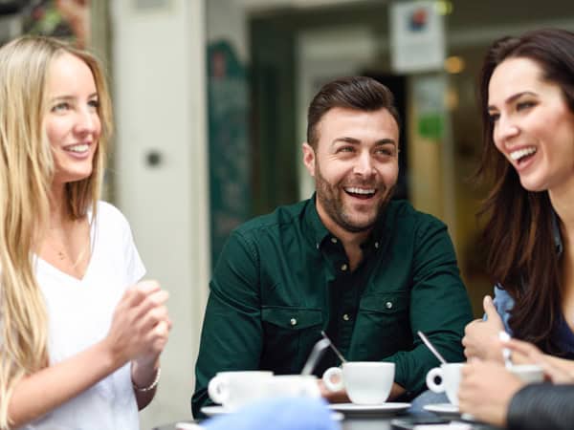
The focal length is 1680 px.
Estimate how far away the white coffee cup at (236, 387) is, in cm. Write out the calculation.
Opposite edges: (211, 379), (272, 377)
True size ≈ 8.8 cm
Size in the image = √((272 − 211)² + (379 − 377)²) = 61 px
Depth = focal length × true size / size in the image = 1680 × 8.8 / 61 = 242.4 cm
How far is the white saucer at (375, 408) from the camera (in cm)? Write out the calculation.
Opposite edges: (330, 407), (410, 406)
True size ≈ 11.8 cm
Size in the image = √((410 − 330)² + (407 − 406)²) = 80 px
Depth = focal length × true size / size in the image = 1680 × 11.8 / 80 = 247.8 cm
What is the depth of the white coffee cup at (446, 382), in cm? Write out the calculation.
Opposite edges: (454, 362), (454, 406)
True size ≈ 6.3 cm
Size in the image = 406 − 362 = 44 px
Depth = focal length × true size / size in the image = 1680 × 6.3 / 44 = 240.5 cm
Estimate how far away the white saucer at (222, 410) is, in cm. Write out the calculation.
Opposite edges: (202, 410), (344, 415)
True size ≈ 20.5 cm
Size in the image = √((344 − 202)² + (415 − 410)²) = 142 px
Depth = focal length × true size / size in the image = 1680 × 20.5 / 142 = 242.5 cm
